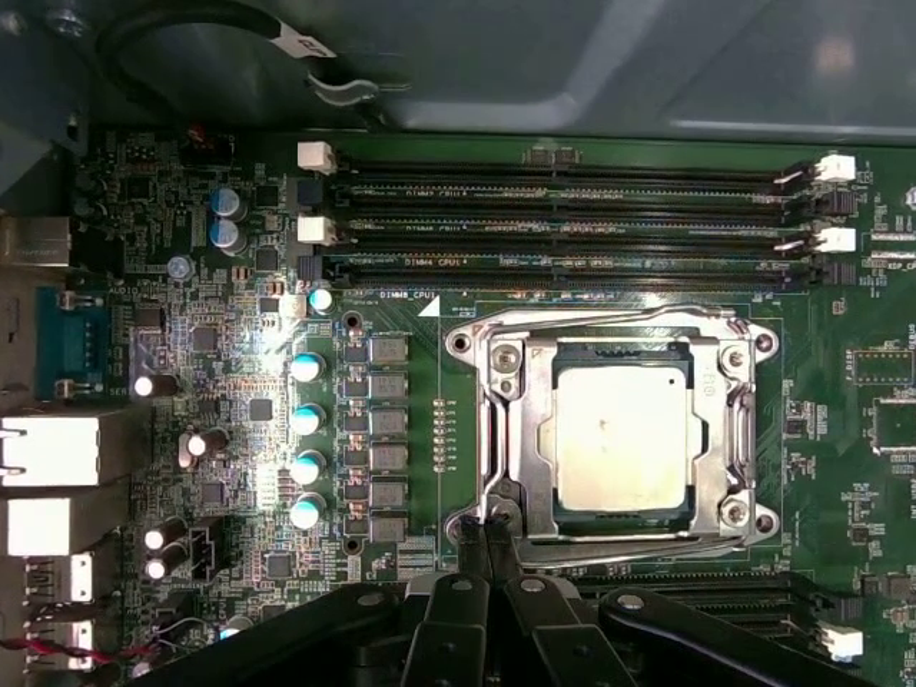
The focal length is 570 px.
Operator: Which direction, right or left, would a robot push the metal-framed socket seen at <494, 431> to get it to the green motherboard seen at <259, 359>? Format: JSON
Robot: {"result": "left"}
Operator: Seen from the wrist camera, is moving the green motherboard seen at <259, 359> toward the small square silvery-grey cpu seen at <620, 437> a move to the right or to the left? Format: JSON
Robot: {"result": "right"}
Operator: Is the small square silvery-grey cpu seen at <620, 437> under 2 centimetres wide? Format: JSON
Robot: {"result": false}
